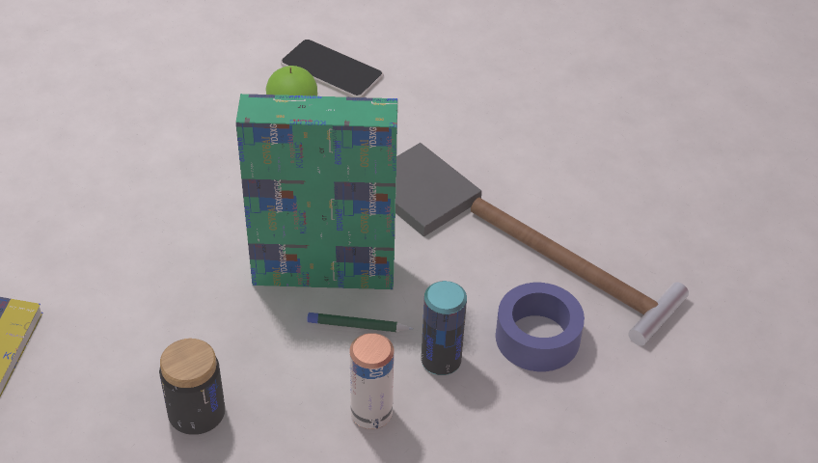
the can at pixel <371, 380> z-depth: 1.5 m.
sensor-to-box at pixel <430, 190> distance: 1.9 m.
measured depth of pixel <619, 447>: 1.6 m.
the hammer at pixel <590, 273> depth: 1.8 m.
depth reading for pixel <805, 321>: 1.7 m.
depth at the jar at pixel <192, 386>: 1.5 m.
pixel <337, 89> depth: 2.0 m.
